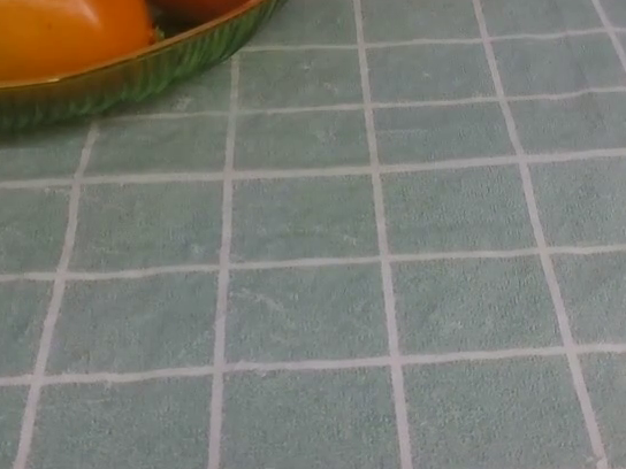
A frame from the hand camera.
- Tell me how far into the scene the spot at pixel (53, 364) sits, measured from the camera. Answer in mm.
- That's 291 millimetres.
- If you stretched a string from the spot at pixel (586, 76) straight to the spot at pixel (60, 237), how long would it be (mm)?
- They're about 194 millimetres apart.
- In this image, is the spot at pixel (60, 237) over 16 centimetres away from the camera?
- Yes.
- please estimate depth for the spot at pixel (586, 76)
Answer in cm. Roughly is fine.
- Depth: 38 centimetres.
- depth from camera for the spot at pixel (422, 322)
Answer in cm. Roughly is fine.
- Depth: 30 centimetres.
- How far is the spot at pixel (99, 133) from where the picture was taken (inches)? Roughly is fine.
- Its depth is about 14 inches.
